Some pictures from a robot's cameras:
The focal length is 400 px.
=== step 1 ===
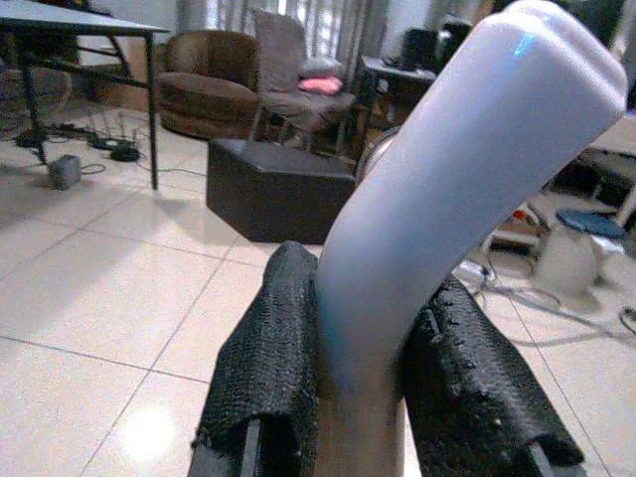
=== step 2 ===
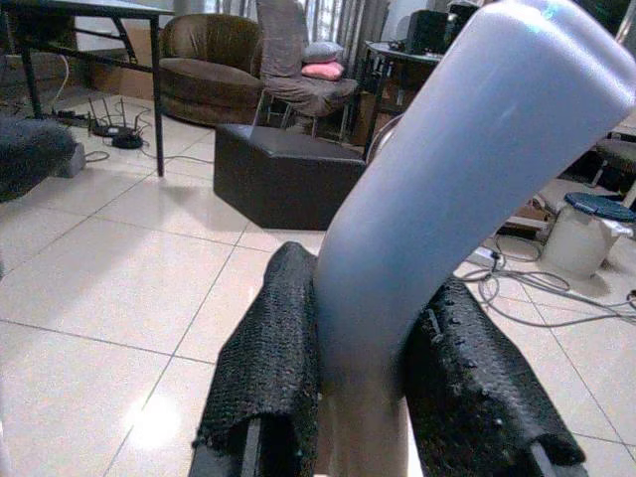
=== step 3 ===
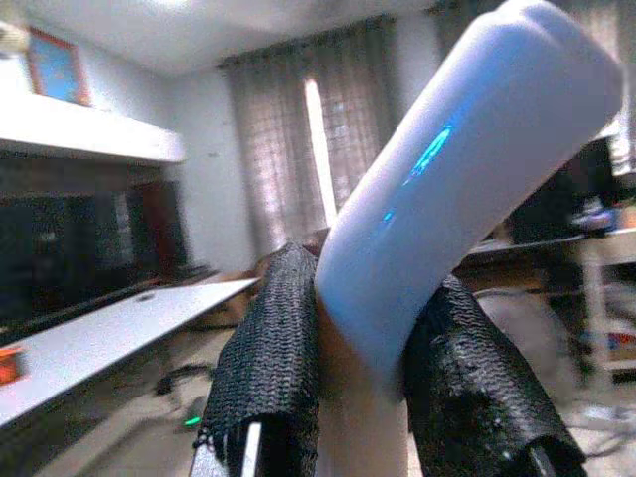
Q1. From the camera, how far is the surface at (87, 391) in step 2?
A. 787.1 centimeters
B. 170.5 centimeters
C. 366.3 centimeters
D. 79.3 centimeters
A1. D

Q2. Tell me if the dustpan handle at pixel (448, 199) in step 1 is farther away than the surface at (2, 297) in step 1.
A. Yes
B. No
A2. B

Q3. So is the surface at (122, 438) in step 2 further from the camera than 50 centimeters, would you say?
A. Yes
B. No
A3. A

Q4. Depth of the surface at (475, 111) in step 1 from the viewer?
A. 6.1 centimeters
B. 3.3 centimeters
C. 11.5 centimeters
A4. A

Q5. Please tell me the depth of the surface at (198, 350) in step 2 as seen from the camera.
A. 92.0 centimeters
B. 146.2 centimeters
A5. A

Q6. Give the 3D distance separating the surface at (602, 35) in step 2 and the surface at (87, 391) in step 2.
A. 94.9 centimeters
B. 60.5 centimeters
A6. A

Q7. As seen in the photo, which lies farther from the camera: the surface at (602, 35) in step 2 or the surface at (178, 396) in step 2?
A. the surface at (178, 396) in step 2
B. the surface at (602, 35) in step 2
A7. A

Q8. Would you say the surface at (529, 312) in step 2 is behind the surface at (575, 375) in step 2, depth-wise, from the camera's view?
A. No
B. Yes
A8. B

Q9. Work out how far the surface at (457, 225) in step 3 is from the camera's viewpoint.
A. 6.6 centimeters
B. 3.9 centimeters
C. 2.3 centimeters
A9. A

